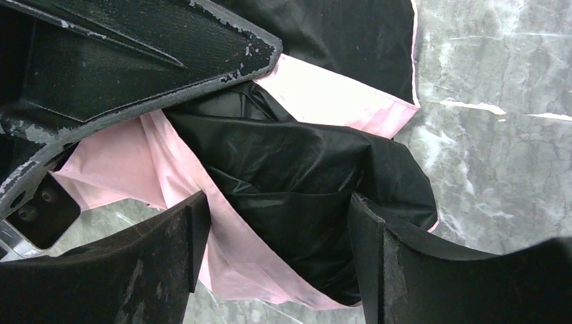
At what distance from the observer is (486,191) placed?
0.153 meters

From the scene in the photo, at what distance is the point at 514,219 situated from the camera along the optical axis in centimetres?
15.4

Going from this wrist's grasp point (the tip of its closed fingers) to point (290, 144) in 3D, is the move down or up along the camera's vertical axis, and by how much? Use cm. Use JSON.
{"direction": "up", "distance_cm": 2.6}

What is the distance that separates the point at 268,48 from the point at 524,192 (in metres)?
0.148

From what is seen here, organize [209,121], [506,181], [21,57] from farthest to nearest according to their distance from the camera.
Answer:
1. [506,181]
2. [209,121]
3. [21,57]

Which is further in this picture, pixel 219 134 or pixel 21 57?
pixel 219 134

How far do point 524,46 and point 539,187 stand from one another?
71 mm

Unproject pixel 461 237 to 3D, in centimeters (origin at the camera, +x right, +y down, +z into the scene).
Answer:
(9.4, 4.3, 16.1)

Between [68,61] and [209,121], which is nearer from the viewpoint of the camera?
[68,61]

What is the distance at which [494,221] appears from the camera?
156mm

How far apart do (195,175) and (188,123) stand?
0.076 ft

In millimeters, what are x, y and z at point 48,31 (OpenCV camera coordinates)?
(-70, -37, 84)

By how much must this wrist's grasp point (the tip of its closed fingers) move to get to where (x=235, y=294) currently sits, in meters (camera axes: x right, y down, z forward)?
(-0.023, 0.051, 0.002)

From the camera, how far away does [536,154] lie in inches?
5.70

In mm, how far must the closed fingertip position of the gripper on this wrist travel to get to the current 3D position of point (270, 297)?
53

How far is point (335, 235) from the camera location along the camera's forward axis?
139mm

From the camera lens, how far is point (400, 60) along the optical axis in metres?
0.135

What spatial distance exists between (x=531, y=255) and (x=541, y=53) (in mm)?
143

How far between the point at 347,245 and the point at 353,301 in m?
0.031

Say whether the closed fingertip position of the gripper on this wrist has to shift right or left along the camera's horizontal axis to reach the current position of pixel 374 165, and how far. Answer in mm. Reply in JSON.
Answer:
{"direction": "right", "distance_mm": 42}

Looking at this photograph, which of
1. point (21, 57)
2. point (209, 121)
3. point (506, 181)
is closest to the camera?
point (21, 57)

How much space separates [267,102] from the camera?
12.4 cm

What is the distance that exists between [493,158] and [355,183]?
7.7 centimetres

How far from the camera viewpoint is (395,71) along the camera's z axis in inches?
5.29

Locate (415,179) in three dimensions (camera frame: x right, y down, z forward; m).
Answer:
(0.059, 0.009, 0.139)

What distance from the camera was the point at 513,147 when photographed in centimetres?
14.6
